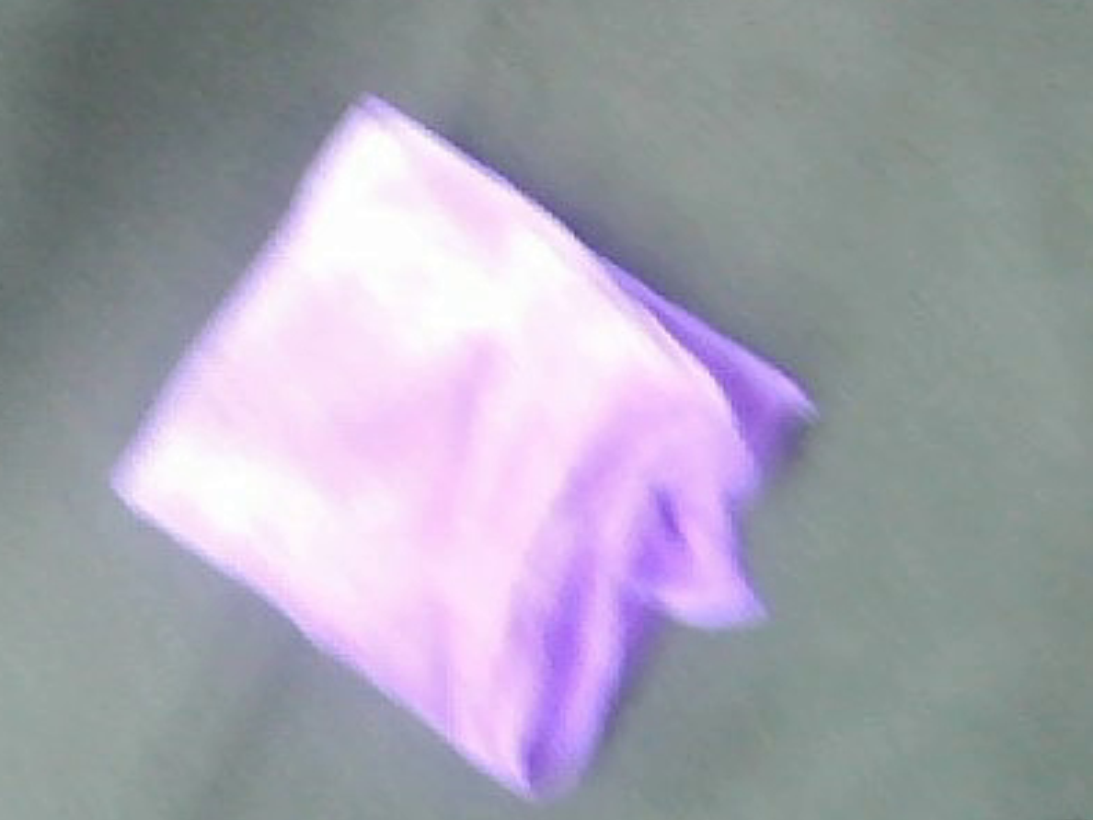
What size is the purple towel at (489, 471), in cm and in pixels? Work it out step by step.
Physical size ≈ 18.2 cm
Opposite edges: (232, 291), (713, 629)
Size in the image = √((713 − 232)² + (629 − 291)²) = 588 px
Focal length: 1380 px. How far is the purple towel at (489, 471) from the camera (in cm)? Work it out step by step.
Depth = focal length × physical size ÷ size in the image = 1380 × 18.2 ÷ 588 = 42.7 cm
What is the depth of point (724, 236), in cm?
41.6
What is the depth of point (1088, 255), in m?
0.40
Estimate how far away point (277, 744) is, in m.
0.41
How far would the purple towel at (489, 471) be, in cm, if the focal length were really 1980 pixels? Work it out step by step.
Depth = focal length × physical size ÷ size in the image = 1980 × 18.2 ÷ 588 = 61.3 cm
